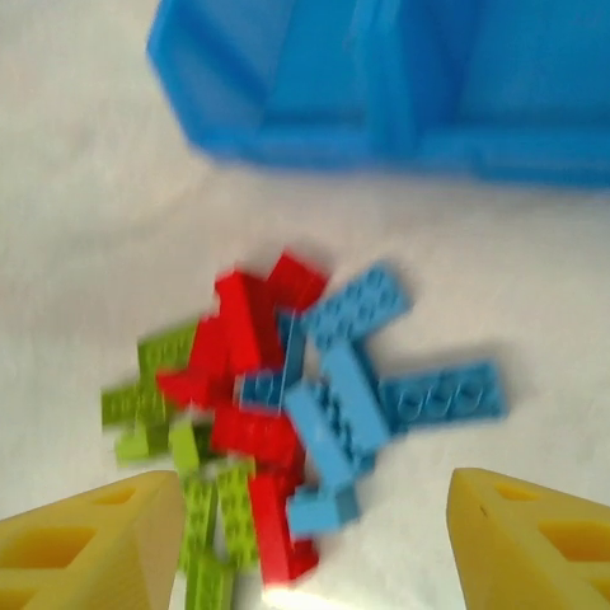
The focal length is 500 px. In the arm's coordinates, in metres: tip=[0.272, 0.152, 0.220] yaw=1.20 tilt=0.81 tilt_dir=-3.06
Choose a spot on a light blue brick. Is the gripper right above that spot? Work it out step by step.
Light blue brick: pixel (371, 299)
Where the gripper would land: (474, 452)
Gap right in the picture ≈ -0.049 m
Gap up in the picture ≈ 0.090 m
Picture right, in the arm's axes = (cos(yaw), sin(yaw)) = (cos(1.20), sin(1.20)) = (0.362, 0.932)
Picture up, in the arm's axes = (-sin(yaw), cos(yaw)) = (-0.932, 0.362)
Move = gap right × picture right + gap up × picture up = -0.049 × (0.362, 0.932) + 0.090 × (-0.932, 0.362) = (-0.102, -0.013) m
Target = tip + move = (0.272, 0.152) + (-0.102, -0.013) = (0.170, 0.139) m
Distance to move = √((-0.102)² + (-0.013)²) = 0.103 m
Lined up (within 0.02 m)? 0.103 ≥ 0.02, so no
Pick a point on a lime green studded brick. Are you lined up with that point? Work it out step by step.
Lime green studded brick: pixel (233, 489)
Where the gripper would land: (474, 452)
Gap right in the picture ≈ -0.150 m
Gap up in the picture ≈ -0.024 m
Picture right, in the arm's axes = (cos(yaw), sin(yaw)) = (cos(1.20), sin(1.20)) = (0.362, 0.932)
Picture up, in the arm's axes = (-sin(yaw), cos(yaw)) = (-0.932, 0.362)
Move = gap right × picture right + gap up × picture up = -0.150 × (0.362, 0.932) + (-0.024) × (-0.932, 0.362) = (-0.032, -0.148) m
Target = tip + move = (0.272, 0.152) + (-0.032, -0.148) = (0.240, 0.004) m
Distance to move = √((-0.032)² + (-0.148)²) = 0.151 m
Lined up (within 0.02 m)? 0.151 ≥ 0.02, so no
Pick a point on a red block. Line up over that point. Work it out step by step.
Red block: pixel (295, 285)
Where the gripper would land: (474, 452)
Gap right in the picture ≈ -0.100 m
Gap up in the picture ≈ 0.106 m
Picture right, in the arm's axes = (cos(yaw), sin(yaw)) = (cos(1.20), sin(1.20)) = (0.362, 0.932)
Picture up, in the arm's axes = (-sin(yaw), cos(yaw)) = (-0.932, 0.362)
Move = gap right × picture right + gap up × picture up = -0.100 × (0.362, 0.932) + 0.106 × (-0.932, 0.362) = (-0.135, -0.055) m
Target = tip + move = (0.272, 0.152) + (-0.135, -0.055) = (0.137, 0.097) m
Distance to move = √((-0.135)² + (-0.055)²) = 0.146 m
Lined up already (within 0.02 m)? 0.146 ≥ 0.02, so no
